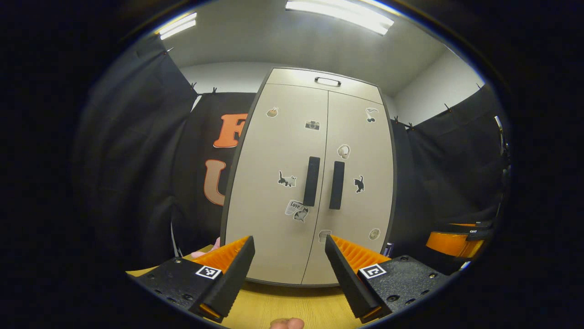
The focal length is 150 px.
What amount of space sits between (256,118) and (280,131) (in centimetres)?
10.6

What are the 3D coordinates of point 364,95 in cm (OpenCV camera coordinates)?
(30.5, -33.4, 48.5)

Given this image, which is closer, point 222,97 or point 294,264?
point 294,264

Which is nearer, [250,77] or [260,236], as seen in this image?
[260,236]

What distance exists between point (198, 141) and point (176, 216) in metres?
0.644

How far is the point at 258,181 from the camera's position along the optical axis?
1.334 feet

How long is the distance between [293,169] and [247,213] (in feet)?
0.633

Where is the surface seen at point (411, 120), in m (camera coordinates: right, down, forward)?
(1.285, -0.560, 1.086)

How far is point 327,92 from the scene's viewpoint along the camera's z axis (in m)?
0.489

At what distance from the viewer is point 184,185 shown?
2.635 ft

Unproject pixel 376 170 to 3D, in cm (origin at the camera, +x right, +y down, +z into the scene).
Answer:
(27.1, 1.5, 40.9)

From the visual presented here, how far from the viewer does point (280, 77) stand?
51.6cm

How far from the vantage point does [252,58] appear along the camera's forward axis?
48.43 inches

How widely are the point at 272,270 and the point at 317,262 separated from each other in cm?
14.2

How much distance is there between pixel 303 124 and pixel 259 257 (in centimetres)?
49.4

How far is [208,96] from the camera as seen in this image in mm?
1000

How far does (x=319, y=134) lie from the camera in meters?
0.442

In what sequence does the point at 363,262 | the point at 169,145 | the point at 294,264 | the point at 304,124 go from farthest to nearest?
1. the point at 169,145
2. the point at 304,124
3. the point at 294,264
4. the point at 363,262

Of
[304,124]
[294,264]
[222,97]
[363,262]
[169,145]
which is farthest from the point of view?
[222,97]

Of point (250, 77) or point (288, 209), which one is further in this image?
point (250, 77)

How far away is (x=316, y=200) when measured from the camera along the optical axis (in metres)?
0.390

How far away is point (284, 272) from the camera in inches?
13.29

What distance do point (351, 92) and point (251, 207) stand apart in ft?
1.983
